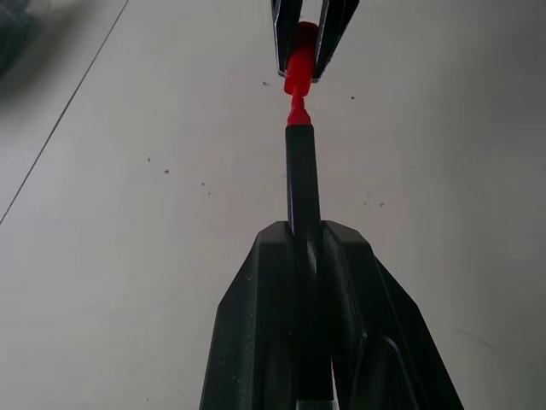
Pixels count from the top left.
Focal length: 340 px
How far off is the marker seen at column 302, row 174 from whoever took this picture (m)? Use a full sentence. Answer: Looking through the camera, the marker seen at column 302, row 174 is about 0.099 m away.
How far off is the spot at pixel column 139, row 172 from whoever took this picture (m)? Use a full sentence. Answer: Looking through the camera, the spot at pixel column 139, row 172 is about 0.214 m away.
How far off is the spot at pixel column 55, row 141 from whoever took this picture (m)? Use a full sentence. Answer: Looking through the camera, the spot at pixel column 55, row 141 is about 0.255 m away.
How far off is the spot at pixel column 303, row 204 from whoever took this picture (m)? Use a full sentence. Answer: Looking through the camera, the spot at pixel column 303, row 204 is about 0.095 m away.
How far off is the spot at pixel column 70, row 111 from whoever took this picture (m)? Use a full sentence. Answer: Looking through the camera, the spot at pixel column 70, row 111 is about 0.272 m away.
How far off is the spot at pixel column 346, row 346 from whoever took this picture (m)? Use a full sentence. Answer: Looking through the camera, the spot at pixel column 346, row 346 is about 0.065 m away.
